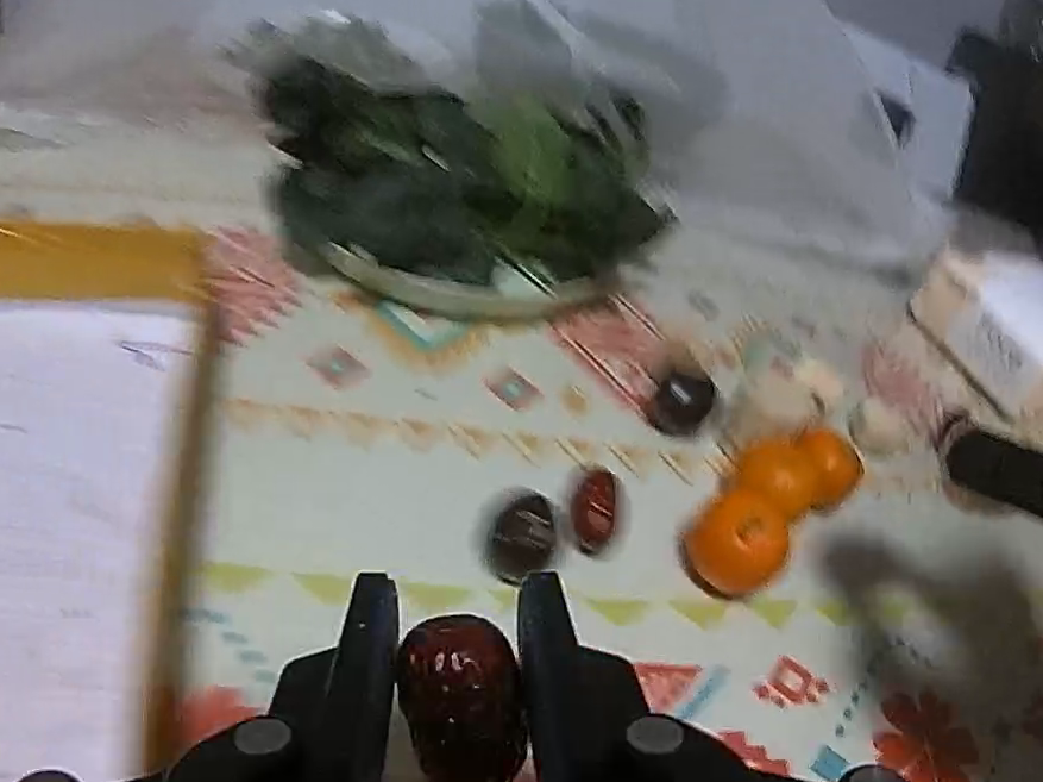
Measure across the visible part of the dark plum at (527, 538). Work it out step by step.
True span: about 2.3 cm
Endpoints: (483, 538), (558, 538)
Apparent span = 558 - 483 = 75 px
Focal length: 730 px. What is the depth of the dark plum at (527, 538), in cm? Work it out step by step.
Depth = focal length * true span / apparent span = 730 * 2.3 / 75 = 22.4 cm
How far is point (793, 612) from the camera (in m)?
0.24
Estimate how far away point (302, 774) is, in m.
0.08
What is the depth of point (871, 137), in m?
0.44
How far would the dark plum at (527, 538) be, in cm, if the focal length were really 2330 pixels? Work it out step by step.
Depth = focal length * true span / apparent span = 2330 * 2.3 / 75 = 71.5 cm
